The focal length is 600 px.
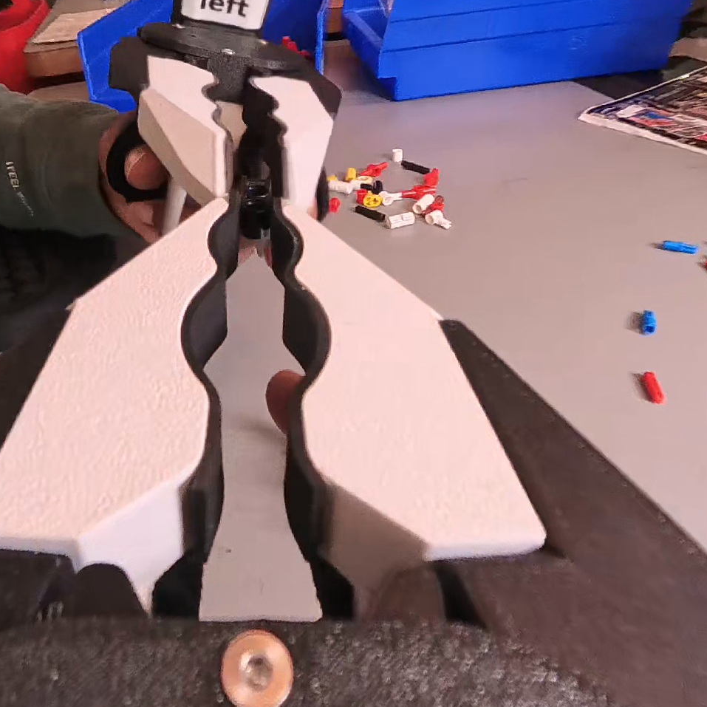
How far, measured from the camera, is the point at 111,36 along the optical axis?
494 millimetres

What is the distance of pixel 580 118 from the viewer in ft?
1.67

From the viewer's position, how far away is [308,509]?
7.9 centimetres

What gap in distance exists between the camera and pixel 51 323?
87 millimetres

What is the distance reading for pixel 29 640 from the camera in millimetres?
52

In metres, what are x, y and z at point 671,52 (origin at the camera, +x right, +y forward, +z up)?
(0.325, 0.637, 0.319)

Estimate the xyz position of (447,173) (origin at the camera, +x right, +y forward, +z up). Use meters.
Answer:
(0.066, 0.444, 0.137)

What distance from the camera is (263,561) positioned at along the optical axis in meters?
0.22

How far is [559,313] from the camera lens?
0.32 meters

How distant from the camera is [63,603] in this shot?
61mm

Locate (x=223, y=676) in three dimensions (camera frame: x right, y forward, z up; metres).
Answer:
(-0.012, 0.054, -0.026)

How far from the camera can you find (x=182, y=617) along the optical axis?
0.21 metres
